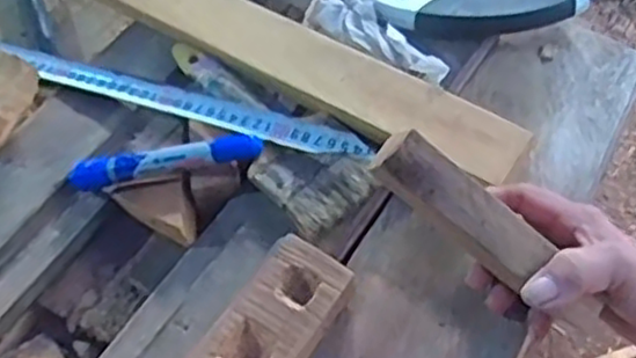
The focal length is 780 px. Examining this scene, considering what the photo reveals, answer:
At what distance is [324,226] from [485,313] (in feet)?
0.385

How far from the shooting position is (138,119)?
612mm

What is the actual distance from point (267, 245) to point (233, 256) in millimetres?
22

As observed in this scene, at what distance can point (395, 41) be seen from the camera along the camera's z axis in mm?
578

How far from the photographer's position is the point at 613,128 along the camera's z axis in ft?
1.816

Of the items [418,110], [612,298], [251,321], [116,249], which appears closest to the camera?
[612,298]

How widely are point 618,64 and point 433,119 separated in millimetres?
173

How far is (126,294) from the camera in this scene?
0.573 meters

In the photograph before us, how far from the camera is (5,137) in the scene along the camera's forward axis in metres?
0.594

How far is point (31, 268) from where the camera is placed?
0.571 metres

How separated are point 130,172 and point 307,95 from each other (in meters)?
0.132

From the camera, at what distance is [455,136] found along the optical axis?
519 mm

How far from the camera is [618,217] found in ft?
4.185

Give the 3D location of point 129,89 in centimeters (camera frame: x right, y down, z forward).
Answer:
(-13.8, -6.8, 61.2)

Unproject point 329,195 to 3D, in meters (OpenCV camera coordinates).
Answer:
(0.009, 0.010, 0.524)

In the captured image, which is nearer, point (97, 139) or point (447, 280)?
point (447, 280)

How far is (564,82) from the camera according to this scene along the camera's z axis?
57.7 cm

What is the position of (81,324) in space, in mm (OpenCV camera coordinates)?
(-155, 96, 573)

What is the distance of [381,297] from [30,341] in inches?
9.58

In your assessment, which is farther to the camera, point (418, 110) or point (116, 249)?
point (116, 249)

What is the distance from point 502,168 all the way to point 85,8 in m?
0.451

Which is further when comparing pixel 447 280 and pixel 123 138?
pixel 123 138

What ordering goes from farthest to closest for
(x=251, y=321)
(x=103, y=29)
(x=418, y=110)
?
(x=103, y=29) > (x=418, y=110) > (x=251, y=321)
